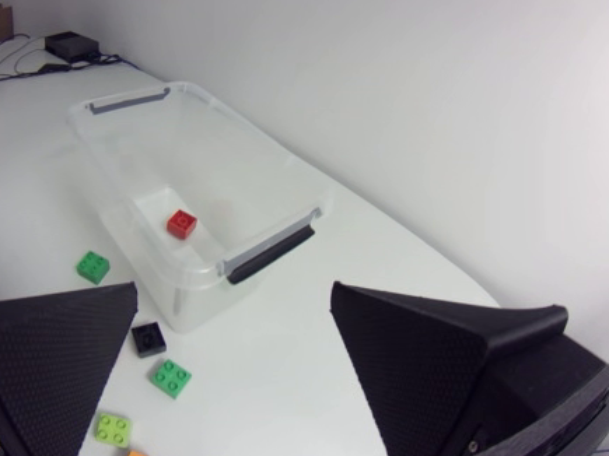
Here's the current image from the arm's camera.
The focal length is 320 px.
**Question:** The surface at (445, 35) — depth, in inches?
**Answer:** Depth: 17.1 inches.

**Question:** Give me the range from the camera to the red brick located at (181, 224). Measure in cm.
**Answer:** Approximately 41.6 centimeters.

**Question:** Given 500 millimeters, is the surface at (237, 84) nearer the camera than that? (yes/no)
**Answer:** No.

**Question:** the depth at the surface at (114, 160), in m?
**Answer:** That's 0.375 meters.

